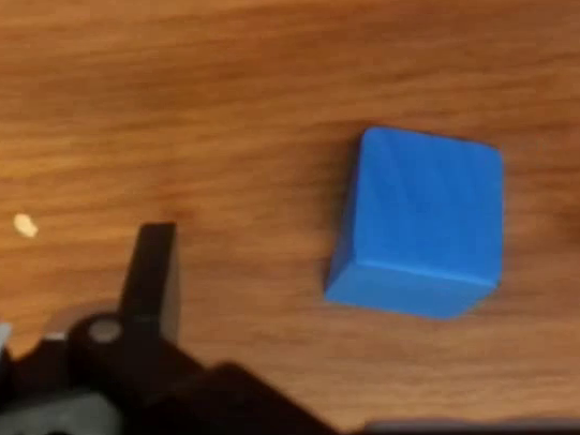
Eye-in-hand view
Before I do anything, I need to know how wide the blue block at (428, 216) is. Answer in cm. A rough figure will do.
3 centimetres or so.
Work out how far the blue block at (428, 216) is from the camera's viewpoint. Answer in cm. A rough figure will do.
The camera is 16 centimetres from the blue block at (428, 216).
